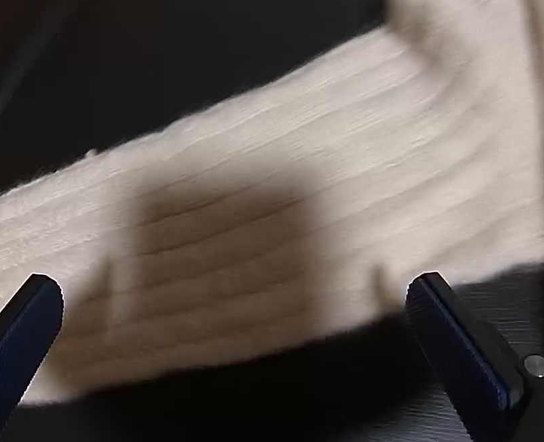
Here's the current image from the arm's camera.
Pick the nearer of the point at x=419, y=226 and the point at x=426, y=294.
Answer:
point at x=426, y=294
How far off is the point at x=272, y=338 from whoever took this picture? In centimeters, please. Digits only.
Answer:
17.1
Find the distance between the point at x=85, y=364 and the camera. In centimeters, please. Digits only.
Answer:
17.8
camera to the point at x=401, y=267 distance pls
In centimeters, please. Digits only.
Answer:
16.9
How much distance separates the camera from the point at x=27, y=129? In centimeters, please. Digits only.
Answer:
24.0
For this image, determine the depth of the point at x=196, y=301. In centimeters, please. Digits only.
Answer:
17.9
